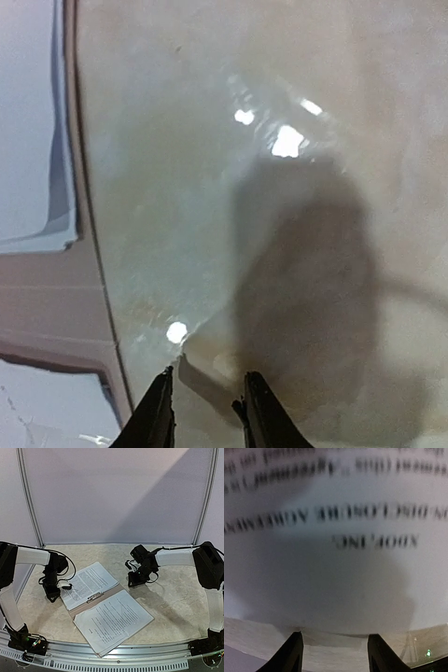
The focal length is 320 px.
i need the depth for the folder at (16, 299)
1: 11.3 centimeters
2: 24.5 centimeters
1
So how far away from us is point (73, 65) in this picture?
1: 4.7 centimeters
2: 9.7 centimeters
2
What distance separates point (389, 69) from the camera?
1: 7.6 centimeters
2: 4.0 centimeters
1
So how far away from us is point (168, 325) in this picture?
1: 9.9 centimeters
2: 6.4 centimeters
1
